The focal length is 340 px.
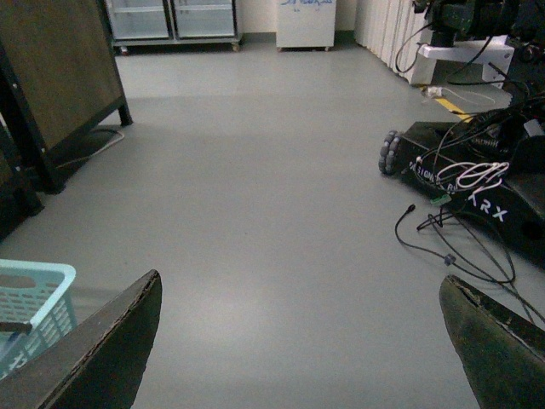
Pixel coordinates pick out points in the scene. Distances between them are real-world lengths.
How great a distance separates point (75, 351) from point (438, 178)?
3.296ft

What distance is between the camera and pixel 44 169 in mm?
1071

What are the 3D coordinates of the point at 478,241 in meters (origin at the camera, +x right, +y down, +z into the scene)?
(0.533, 0.085, 0.874)

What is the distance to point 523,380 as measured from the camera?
0.234 feet

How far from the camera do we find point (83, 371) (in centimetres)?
6.4

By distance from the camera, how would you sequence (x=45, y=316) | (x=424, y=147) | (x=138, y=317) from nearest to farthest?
(x=138, y=317) → (x=45, y=316) → (x=424, y=147)

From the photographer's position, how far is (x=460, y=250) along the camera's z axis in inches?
33.27

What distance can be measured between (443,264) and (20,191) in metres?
1.17

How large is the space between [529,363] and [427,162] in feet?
3.26

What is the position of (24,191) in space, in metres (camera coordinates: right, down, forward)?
(-0.728, -0.051, 0.983)

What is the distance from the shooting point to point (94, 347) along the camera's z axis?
6.8cm

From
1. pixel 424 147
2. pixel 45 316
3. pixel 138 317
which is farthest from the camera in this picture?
pixel 424 147

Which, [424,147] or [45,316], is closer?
[45,316]

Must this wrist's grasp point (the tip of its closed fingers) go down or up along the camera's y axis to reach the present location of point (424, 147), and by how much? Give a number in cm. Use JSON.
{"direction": "up", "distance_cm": 20.0}

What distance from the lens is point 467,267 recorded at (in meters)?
0.79

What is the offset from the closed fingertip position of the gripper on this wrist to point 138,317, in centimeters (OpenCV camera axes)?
(-4.1, 0.4, -1.7)

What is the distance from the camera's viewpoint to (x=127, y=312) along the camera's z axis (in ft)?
0.26

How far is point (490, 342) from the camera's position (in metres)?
0.08

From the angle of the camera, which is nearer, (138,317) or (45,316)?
(138,317)

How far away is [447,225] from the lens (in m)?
0.94

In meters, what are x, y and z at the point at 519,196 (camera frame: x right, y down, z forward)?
(0.549, -0.027, 0.746)

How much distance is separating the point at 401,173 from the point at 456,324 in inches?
42.16

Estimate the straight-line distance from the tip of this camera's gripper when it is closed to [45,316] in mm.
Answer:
525

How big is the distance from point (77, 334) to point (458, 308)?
9.4cm

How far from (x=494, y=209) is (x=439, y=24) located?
1.830 ft
